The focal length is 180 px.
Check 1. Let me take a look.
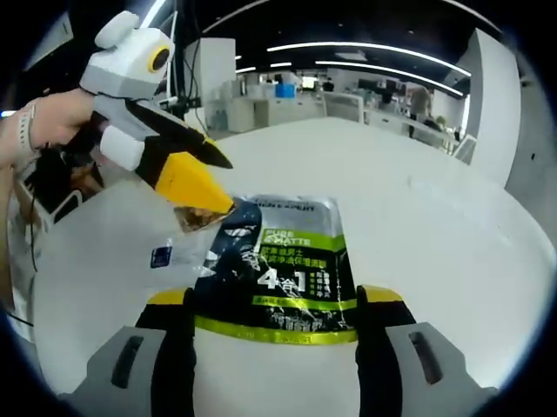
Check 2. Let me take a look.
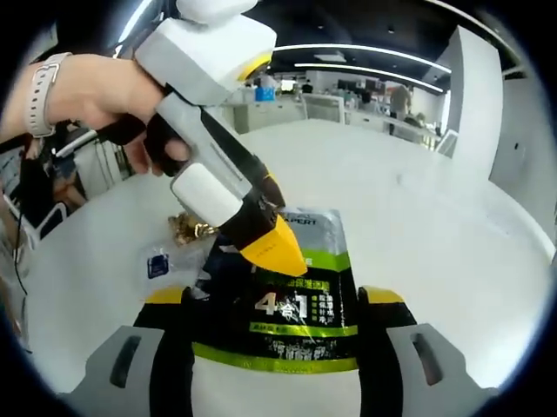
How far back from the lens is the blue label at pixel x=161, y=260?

13.9 cm

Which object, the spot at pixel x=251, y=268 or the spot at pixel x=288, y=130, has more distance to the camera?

The spot at pixel x=288, y=130

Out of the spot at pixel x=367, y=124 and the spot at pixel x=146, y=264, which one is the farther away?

The spot at pixel x=367, y=124

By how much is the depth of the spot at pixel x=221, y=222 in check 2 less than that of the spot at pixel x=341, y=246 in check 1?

6.3 cm

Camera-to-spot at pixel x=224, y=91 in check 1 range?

309.5 cm

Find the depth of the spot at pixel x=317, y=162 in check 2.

32.4 cm

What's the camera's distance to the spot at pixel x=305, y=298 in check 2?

11.1 cm

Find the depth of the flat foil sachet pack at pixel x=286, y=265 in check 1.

13.5 cm

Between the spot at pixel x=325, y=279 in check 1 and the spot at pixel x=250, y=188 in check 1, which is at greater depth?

The spot at pixel x=250, y=188 in check 1

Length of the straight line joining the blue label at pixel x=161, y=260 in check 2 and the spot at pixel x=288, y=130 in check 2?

55.9 cm

